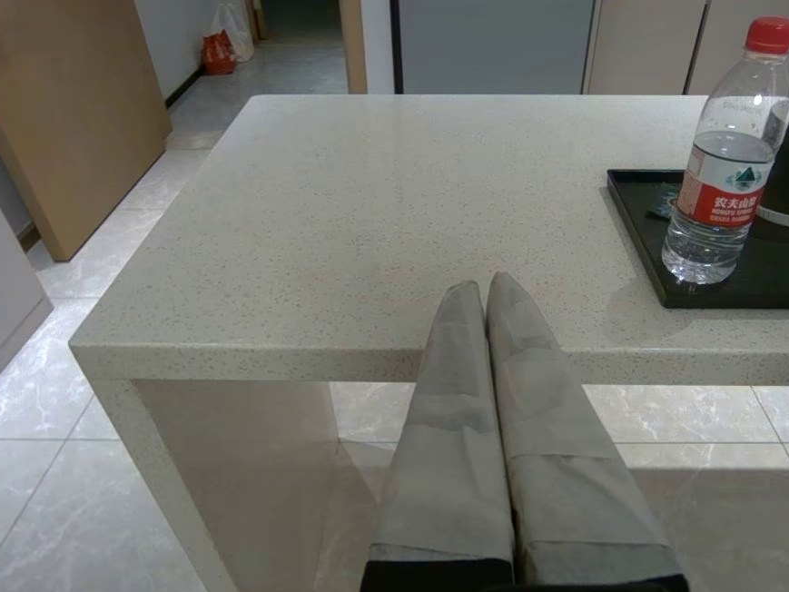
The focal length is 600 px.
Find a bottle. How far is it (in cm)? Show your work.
Position in the image: (741, 128)
Endpoints: (694, 136), (773, 162)
Size in pixels = √((773 − 694)² + (162 − 136)²) = 83 px
Physical size ≈ 6.4 cm
Depth = focal length × physical size ÷ size in pixels = 600 × 6.4 ÷ 83 = 46.3 cm
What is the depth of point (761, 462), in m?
1.433
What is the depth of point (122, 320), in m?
0.494
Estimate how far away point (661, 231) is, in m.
0.610
